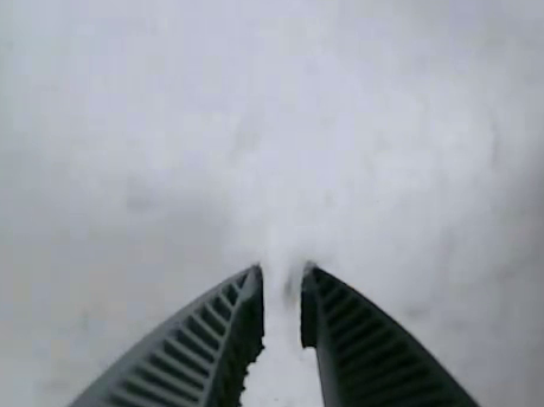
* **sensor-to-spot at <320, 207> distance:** 16.4 cm.
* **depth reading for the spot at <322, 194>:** 16.4 cm.
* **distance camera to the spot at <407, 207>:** 16.2 cm.
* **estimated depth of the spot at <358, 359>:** 9.9 cm.
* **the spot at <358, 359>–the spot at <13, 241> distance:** 11.9 cm.
